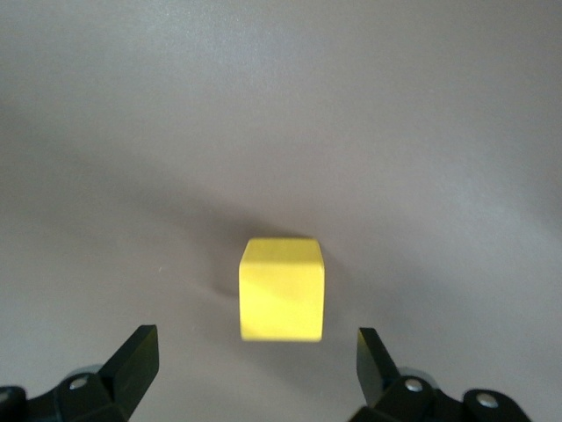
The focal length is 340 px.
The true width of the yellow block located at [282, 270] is 4.9 centimetres.
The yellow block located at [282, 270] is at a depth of 19.4 centimetres.
